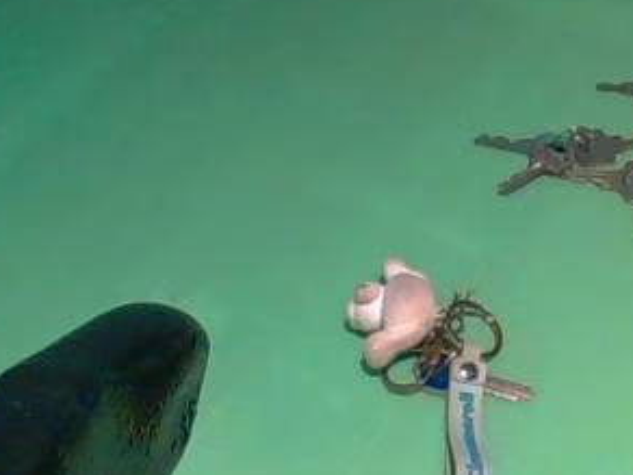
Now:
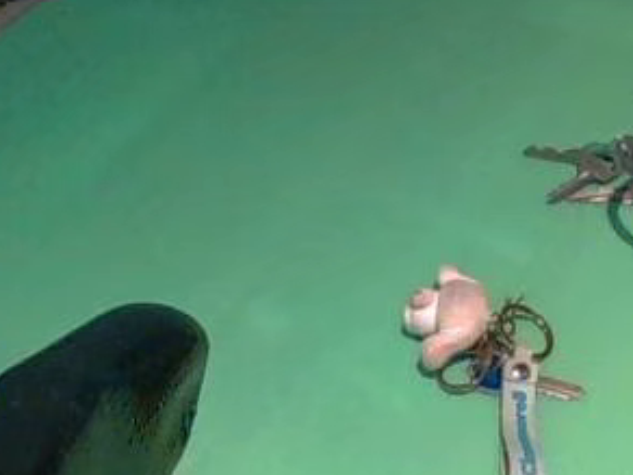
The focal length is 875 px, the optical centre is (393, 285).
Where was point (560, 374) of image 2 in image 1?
[508, 374]
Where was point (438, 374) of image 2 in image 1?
[383, 372]
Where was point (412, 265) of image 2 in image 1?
[358, 258]
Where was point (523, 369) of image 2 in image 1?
[471, 369]
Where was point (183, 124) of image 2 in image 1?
[118, 101]
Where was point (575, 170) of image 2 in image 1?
[527, 160]
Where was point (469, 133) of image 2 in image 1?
[419, 119]
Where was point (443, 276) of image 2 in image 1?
[389, 270]
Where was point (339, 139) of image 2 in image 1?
[283, 122]
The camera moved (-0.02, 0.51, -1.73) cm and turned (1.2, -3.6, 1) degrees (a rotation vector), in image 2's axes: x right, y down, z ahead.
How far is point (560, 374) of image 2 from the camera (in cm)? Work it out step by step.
Match in image 1: (508, 374)
Lens distortion: small
Without the rotation = (508, 374) rotated by (-1.2, 3.6, -1) degrees = (567, 391)
Disparity in y = 391 - 374 = 17 px
Pixels from centre = 391 - 285 = 106 px
Depth = (focal length * move down - pixels from centre * move ahead) / disparity = (875 * 0.51 - 106 * (-1.73)) / 17 = (446.25 - (-183.38)) / 17 = 629.63 / 17 = 37.0 cm
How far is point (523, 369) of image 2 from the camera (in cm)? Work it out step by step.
Match in image 1: (471, 369)
Lens distortion: small
Without the rotation = (471, 369) rotated by (-1.2, 3.6, -1) degrees = (529, 386)
Disparity in y = 386 - 369 = 17 px
Pixels from centre = 386 - 285 = 101 px
Depth = (focal length * move down - pixels from centre * move ahead) / disparity = (875 * 0.51 - 101 * (-1.73)) / 17 = (446.25 - (-174.73)) / 17 = 620.98 / 17 = 36.5 cm
